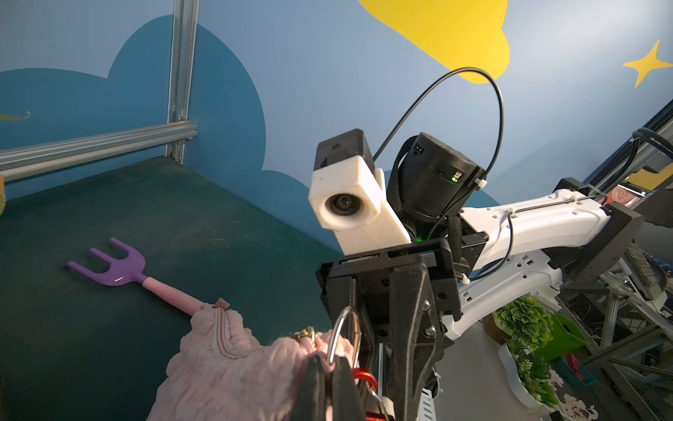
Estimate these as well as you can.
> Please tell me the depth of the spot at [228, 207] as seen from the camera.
23.9 inches.
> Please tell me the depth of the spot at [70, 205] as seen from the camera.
16.7 inches.
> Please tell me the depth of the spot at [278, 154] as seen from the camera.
25.9 inches.
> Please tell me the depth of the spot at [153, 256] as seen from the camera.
16.8 inches.
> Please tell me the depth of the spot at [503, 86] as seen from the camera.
19.3 inches.
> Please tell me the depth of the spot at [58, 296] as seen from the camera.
12.8 inches.
